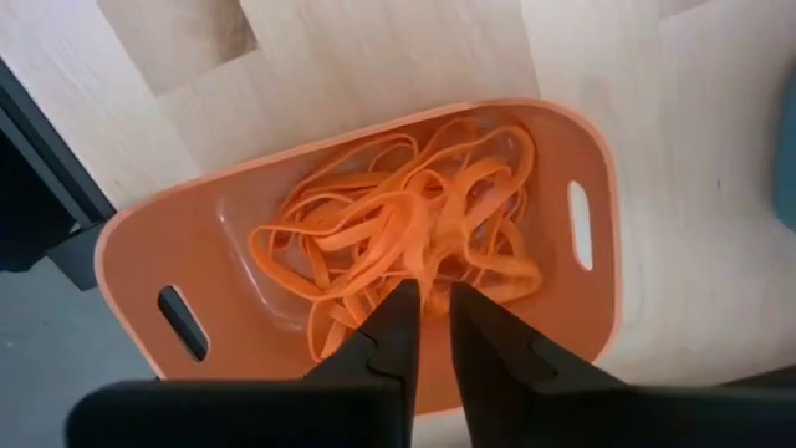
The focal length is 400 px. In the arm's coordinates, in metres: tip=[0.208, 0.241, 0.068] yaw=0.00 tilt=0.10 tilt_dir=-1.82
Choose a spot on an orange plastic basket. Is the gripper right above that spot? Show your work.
Orange plastic basket: at (583, 324)
Where the gripper would land: (432, 232)
Offset right in the picture ≈ 0.053 m
Offset up in the picture ≈ -0.027 m
Picture right, in the arm's axes = (cos(yaw), sin(yaw)) = (cos(0.00), sin(0.00)) = (1.000, 0.000)
Picture up, in the arm's axes = (-sin(yaw), cos(yaw)) = (0.000, 1.000)
Move = offset right × picture right + offset up × picture up = 0.053 × (1.000, 0.000) + (-0.027) × (0.000, 1.000) = (0.053, -0.027) m
Goal = tip + move = (0.208, 0.241) + (0.053, -0.027) = (0.261, 0.214) m
Distance to move = √(0.053² + (-0.027)²) = 0.059 m
Lined up (within 0.02 m)? 0.059 ≥ 0.02, so no
